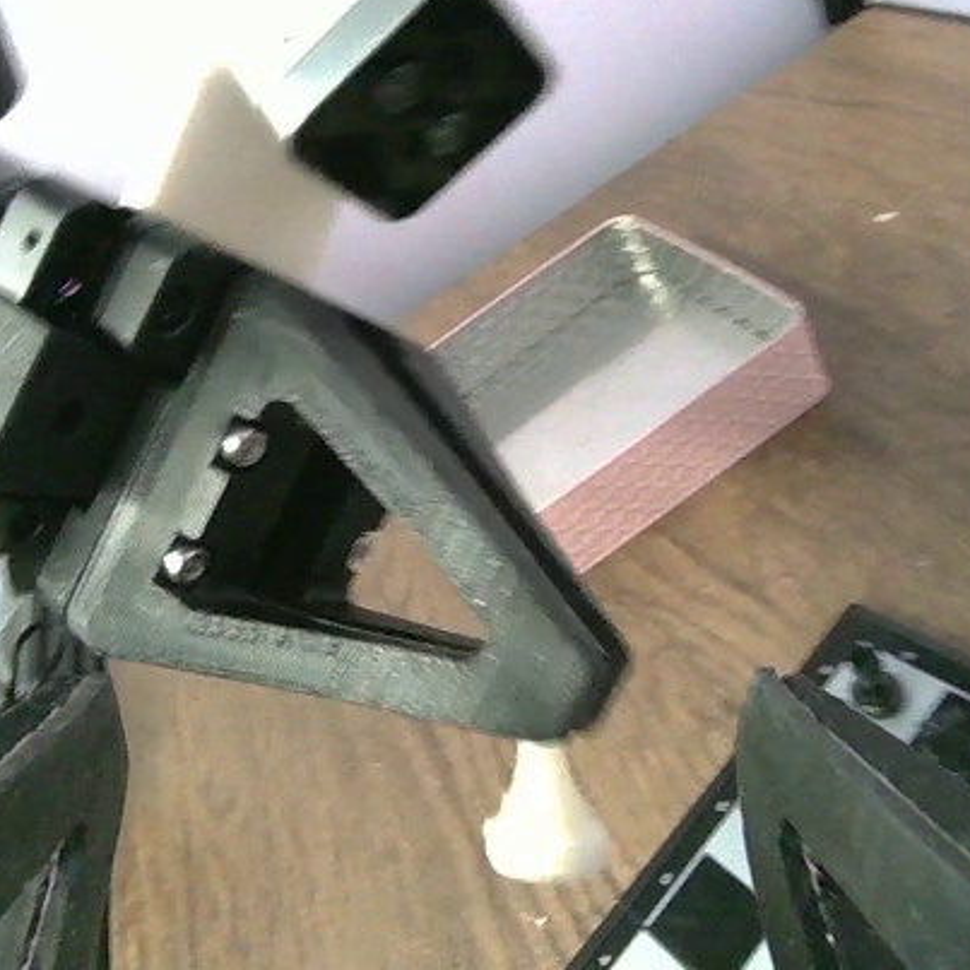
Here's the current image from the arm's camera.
Prompt: What distance separates the white pawn at (x=545, y=836) from the camera? Use a full sentence.
Response: The estimated depth of the white pawn at (x=545, y=836) from the camera is 133 mm.

Prompt: Which way should the end effector shift to line up with the white pawn at (x=545, y=836), left or right? Use a full sentence.
Response: To center on the white pawn at (x=545, y=836), the arm must translate right.

